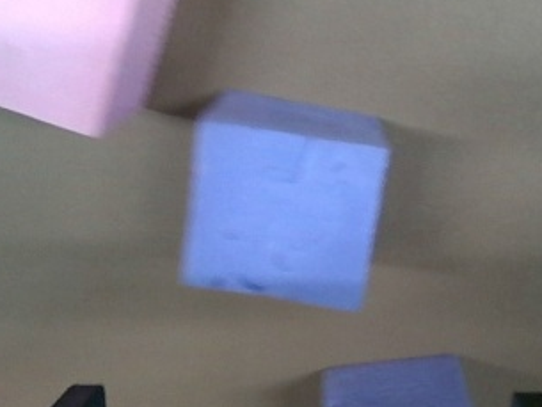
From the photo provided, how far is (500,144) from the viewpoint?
0.274m

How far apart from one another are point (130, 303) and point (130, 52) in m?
0.123

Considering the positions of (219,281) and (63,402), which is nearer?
(63,402)

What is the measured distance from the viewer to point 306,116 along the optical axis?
250mm

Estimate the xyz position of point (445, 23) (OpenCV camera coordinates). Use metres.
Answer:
(0.068, -0.071, 0.262)

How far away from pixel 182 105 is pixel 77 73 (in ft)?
0.213

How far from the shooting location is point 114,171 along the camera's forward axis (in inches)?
11.55

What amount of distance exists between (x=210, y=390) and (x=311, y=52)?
0.158m

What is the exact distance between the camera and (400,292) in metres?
0.299

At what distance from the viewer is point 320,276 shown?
0.236 metres

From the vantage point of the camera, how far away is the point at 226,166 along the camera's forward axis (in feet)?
0.742

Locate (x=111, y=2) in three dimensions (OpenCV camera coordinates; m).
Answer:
(-0.049, -0.062, 0.215)

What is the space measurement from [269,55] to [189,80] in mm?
34

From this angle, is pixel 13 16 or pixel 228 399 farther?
pixel 228 399

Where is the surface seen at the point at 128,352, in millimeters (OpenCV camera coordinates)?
(-62, 66, 319)

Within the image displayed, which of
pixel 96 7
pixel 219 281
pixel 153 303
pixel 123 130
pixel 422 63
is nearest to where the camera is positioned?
pixel 96 7

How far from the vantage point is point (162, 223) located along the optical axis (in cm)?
29.9

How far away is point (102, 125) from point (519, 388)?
0.706 feet

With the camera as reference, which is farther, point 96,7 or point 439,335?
point 439,335

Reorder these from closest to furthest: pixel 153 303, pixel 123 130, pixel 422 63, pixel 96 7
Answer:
pixel 96 7 → pixel 422 63 → pixel 123 130 → pixel 153 303

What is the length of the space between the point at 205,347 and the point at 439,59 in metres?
0.162

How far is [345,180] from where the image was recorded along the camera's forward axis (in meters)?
0.224

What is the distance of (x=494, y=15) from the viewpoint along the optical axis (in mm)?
259
